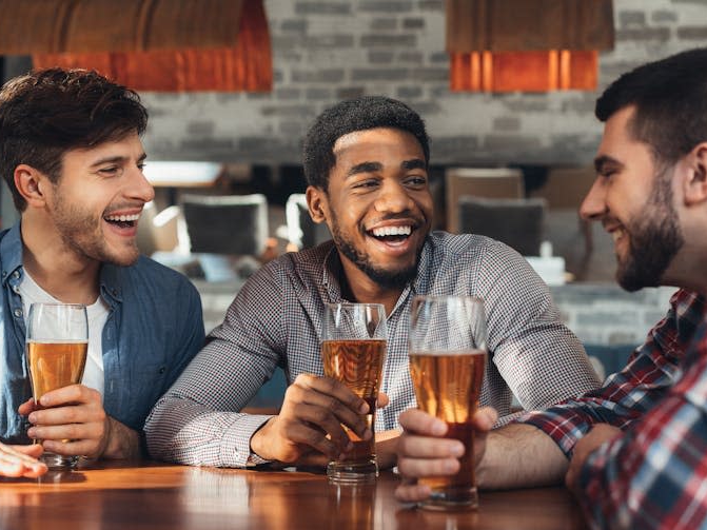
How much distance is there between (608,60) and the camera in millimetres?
5927

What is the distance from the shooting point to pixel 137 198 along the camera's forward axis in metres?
2.05

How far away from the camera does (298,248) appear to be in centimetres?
589

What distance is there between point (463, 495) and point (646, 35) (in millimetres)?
5219

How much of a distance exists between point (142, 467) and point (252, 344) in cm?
47

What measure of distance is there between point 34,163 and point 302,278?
583 mm

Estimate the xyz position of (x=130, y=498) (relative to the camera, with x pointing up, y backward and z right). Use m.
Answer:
(-0.29, -1.29, -0.27)

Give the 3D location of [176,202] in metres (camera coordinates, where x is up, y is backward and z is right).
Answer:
(0.37, -6.22, -1.05)

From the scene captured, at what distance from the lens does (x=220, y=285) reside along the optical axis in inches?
232

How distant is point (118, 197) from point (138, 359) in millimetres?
318

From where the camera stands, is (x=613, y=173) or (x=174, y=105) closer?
(x=613, y=173)

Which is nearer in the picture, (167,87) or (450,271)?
(450,271)

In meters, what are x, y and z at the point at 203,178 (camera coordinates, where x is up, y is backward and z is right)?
(0.51, -6.20, -0.88)

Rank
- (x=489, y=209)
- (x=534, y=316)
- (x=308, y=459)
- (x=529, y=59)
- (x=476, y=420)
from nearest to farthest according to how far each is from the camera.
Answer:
(x=476, y=420), (x=308, y=459), (x=534, y=316), (x=529, y=59), (x=489, y=209)

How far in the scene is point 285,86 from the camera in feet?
20.1

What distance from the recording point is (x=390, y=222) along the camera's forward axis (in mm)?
1963

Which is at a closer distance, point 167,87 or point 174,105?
point 167,87

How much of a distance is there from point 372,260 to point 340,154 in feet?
0.72

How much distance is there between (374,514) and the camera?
119 cm

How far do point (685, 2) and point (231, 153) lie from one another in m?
2.73

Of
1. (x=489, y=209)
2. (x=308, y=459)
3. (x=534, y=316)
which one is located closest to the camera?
(x=308, y=459)

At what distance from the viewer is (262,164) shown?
614cm

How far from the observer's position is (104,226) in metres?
2.03
